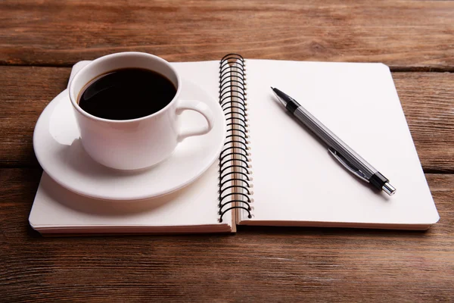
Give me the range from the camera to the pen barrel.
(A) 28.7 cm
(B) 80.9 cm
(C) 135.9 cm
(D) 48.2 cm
D
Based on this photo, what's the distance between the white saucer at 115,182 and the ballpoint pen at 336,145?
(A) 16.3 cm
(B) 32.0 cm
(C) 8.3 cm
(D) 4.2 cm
A
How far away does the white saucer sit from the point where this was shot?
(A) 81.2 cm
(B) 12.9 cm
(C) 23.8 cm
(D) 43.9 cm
D
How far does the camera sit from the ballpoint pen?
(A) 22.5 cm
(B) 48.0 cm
B
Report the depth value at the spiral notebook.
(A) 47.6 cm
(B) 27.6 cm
A
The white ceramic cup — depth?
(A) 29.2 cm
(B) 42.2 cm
B
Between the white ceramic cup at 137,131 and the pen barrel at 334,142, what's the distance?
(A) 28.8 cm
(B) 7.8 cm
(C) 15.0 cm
C
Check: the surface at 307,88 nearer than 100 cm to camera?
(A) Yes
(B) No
A
